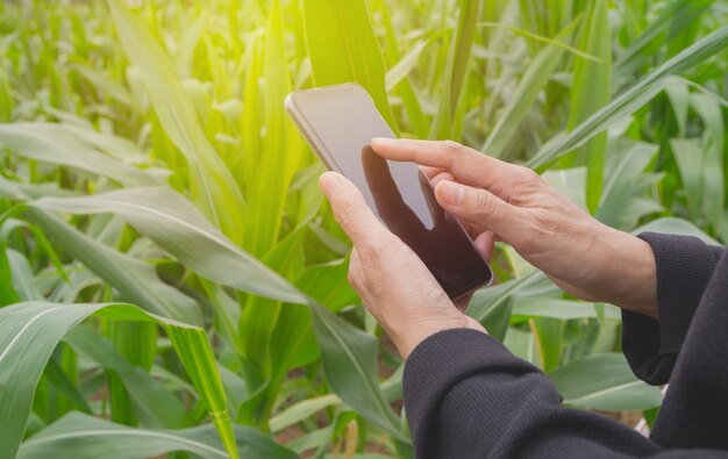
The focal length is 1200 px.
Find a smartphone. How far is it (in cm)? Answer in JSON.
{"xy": [387, 181], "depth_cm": 67.9}
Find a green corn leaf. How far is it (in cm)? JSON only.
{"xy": [228, 258], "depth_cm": 74.2}
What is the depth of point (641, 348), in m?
0.657
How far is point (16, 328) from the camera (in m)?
0.589
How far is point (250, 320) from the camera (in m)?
0.792
